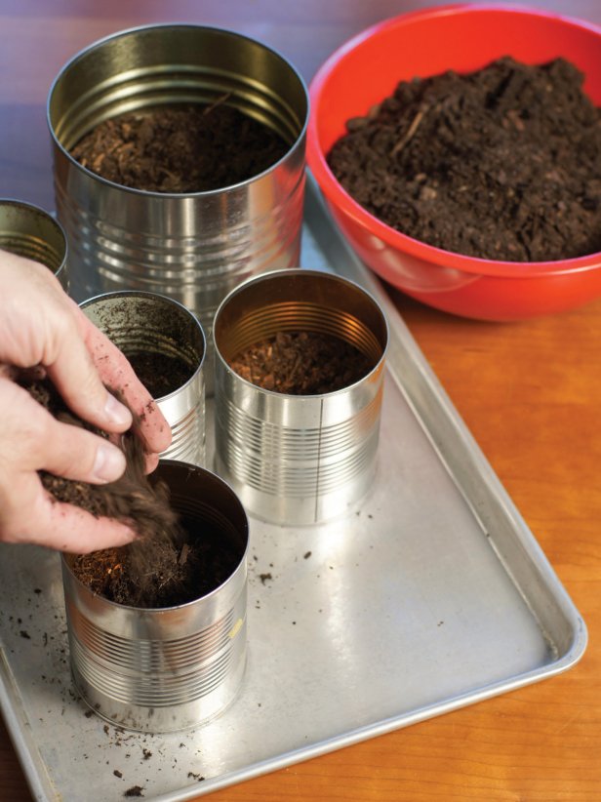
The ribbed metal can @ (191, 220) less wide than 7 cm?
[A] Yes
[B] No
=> [B]
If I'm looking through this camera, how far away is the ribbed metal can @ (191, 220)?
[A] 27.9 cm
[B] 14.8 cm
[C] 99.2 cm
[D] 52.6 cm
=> [C]
